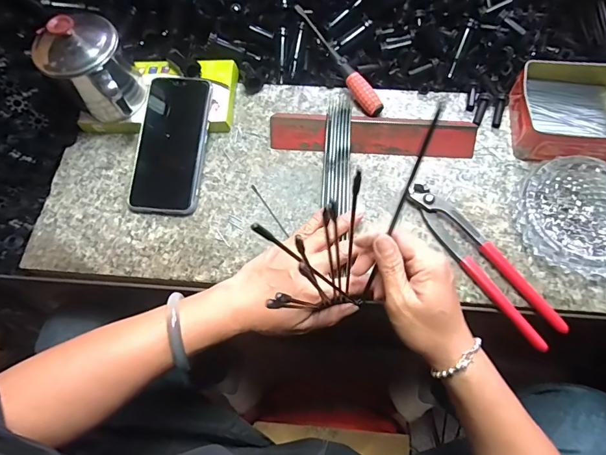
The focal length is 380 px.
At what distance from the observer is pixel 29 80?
0.47 m

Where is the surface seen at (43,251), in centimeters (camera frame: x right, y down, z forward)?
(-27.6, 2.5, 43.0)

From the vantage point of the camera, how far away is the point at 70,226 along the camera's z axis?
1.439ft

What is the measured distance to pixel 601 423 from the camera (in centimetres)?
38.1

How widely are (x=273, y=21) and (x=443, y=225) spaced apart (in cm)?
33.0

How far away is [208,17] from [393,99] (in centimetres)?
24.9

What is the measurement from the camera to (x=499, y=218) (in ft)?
1.28

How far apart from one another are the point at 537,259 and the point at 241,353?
0.63 meters

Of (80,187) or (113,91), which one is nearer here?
(113,91)

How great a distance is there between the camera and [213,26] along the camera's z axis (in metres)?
0.48

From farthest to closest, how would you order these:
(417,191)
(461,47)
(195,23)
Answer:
(195,23) > (461,47) > (417,191)

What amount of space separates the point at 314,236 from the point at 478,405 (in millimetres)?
199

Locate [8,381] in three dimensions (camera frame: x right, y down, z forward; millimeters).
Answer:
(-211, 111, 292)

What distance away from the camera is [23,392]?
287 millimetres

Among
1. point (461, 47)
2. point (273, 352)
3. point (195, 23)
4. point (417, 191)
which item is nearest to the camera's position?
point (417, 191)

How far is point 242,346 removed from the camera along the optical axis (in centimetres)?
82.8

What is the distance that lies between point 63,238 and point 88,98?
15.9 centimetres

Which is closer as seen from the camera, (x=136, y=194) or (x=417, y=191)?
(x=417, y=191)

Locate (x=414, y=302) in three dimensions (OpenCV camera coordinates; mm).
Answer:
(85, 57, 285)

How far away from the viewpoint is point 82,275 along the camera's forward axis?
1.385 feet

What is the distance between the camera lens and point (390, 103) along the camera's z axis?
0.46m

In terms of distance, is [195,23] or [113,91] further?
[195,23]

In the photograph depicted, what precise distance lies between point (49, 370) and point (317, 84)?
15.72 inches
